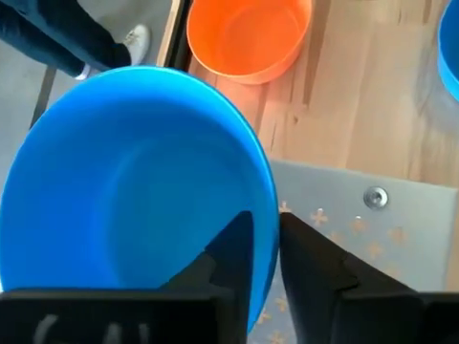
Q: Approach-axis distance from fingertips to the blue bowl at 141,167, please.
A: 0.049 m.
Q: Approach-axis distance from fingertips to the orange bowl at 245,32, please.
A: 0.263 m.
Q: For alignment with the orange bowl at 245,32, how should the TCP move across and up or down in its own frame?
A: 0.008 m left / 0.085 m up.
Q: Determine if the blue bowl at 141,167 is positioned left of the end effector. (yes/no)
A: Yes.
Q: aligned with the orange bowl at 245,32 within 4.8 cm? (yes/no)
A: No.
